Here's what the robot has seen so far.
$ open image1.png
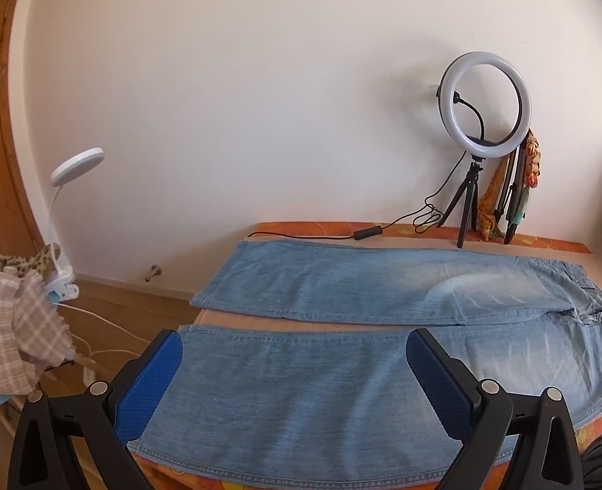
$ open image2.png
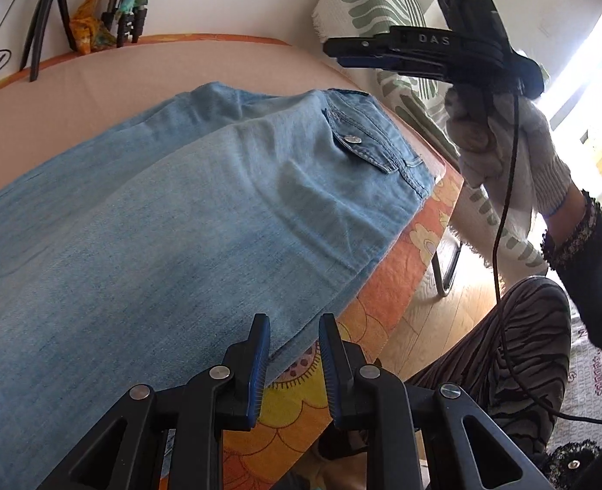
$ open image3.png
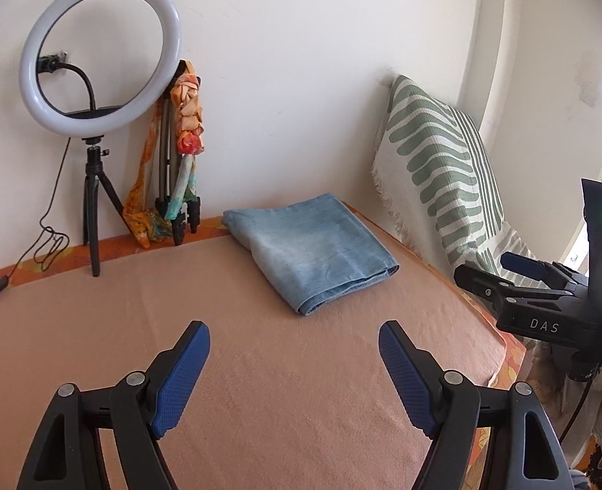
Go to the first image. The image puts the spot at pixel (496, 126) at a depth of 494 mm.
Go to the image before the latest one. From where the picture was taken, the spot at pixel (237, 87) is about 318 mm away.
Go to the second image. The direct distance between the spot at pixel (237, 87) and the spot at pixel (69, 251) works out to 306 mm.
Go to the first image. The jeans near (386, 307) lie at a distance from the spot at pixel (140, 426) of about 417 mm.
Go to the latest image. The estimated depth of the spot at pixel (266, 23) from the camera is 361 mm.
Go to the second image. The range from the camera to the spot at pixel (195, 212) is 157 mm.
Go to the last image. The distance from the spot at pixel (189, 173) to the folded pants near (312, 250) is 243 mm.
